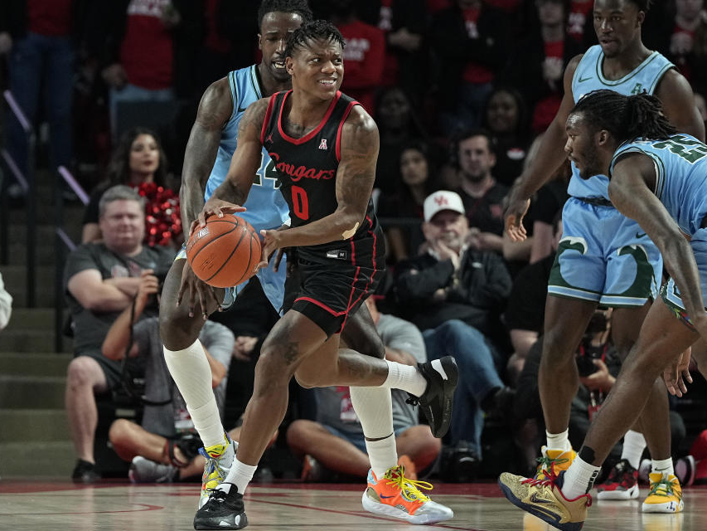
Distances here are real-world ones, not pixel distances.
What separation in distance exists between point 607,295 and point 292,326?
90.0 inches

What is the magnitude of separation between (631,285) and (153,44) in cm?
1010

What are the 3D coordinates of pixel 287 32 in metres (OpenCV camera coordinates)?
(-0.28, -0.99, 10.35)

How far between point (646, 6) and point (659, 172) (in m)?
2.18

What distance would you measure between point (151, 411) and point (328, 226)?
5.54 m

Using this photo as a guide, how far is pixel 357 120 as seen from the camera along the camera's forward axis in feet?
30.2

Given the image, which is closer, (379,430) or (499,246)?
(379,430)

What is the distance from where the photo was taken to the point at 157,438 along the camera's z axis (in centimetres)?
1406

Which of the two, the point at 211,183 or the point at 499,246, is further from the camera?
the point at 499,246

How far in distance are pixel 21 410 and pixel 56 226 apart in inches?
65.9

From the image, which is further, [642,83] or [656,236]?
[642,83]

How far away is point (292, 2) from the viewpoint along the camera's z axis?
10499mm

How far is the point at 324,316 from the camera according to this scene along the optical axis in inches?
359

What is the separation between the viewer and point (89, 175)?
21493mm

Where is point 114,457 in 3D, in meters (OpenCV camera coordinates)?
(-1.44, 1.16, 14.73)

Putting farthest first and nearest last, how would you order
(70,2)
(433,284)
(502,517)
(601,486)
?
1. (70,2)
2. (433,284)
3. (601,486)
4. (502,517)

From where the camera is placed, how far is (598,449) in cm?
882

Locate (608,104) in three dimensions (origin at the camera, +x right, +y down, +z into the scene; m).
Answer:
(0.95, -0.60, 9.13)

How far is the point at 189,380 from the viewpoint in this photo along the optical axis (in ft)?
33.4

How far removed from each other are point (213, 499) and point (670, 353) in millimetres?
1738

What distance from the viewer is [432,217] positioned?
15767mm

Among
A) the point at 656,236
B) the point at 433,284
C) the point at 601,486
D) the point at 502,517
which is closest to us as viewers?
the point at 656,236

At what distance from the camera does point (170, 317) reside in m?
9.88
